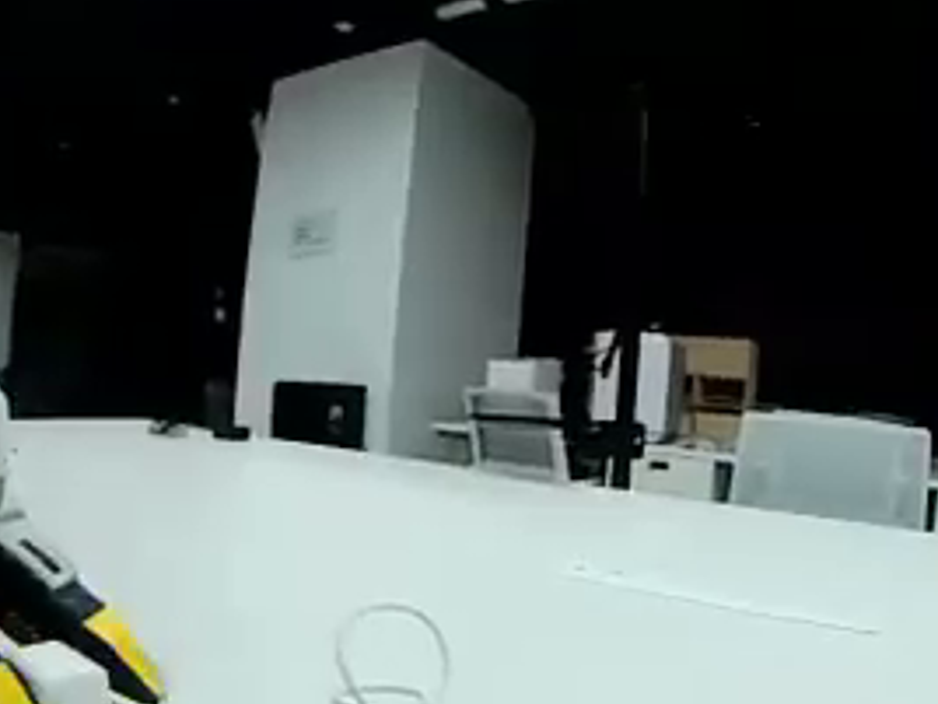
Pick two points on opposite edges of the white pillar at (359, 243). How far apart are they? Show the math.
Actual size: about 132.2 cm
Edge pixels: (250, 233), (522, 258)
Size in the image = sqrt((522 - 250)^2 + (258 - 233)^2) = 273 px
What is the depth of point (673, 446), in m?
2.614
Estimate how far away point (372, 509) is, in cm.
88.2
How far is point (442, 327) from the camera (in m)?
3.205
